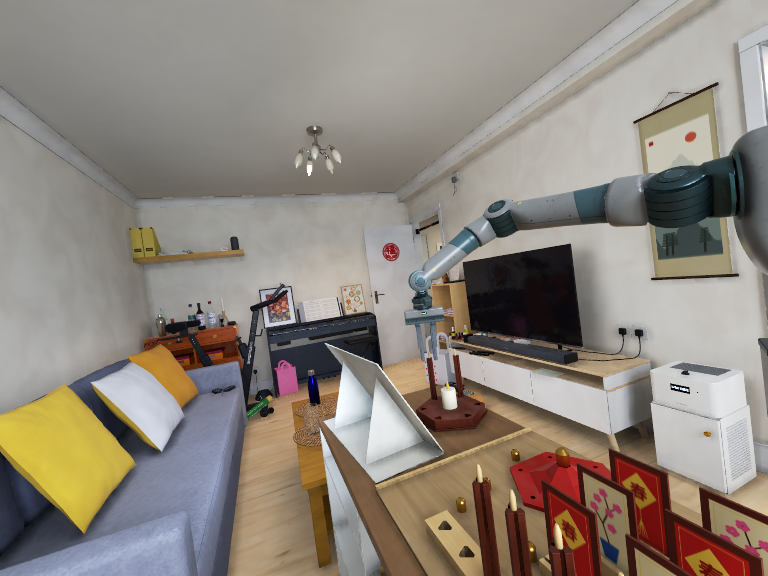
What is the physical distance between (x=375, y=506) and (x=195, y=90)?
2327 millimetres

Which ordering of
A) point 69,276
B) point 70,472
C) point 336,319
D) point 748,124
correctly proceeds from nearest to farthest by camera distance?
point 70,472 → point 748,124 → point 69,276 → point 336,319

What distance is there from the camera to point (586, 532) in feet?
1.27

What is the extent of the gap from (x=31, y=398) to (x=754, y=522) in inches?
105.45

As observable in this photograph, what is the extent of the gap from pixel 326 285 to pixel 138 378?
8.572 ft

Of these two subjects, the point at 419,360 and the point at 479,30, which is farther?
the point at 419,360

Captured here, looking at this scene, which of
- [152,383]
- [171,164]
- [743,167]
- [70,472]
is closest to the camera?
[743,167]

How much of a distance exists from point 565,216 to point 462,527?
2.507ft

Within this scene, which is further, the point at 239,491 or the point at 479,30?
the point at 239,491

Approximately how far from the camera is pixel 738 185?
608 mm

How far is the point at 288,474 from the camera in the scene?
7.049ft

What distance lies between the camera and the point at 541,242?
2678 millimetres

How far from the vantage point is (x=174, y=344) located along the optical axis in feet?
11.21

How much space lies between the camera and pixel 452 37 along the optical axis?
68.95 inches

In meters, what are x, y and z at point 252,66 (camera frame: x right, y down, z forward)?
(-0.726, -1.223, 1.772)

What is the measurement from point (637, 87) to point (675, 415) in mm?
1859

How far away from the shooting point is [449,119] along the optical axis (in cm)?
268.7

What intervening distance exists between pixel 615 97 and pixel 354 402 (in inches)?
94.96

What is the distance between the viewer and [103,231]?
2.81m

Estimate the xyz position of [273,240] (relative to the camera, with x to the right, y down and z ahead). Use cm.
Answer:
(-143.2, -61.6, 415.9)

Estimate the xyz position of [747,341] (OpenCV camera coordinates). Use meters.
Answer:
(1.821, 0.268, 1.607)

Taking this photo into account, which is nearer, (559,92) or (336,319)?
(559,92)

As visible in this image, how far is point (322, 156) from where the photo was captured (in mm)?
3098
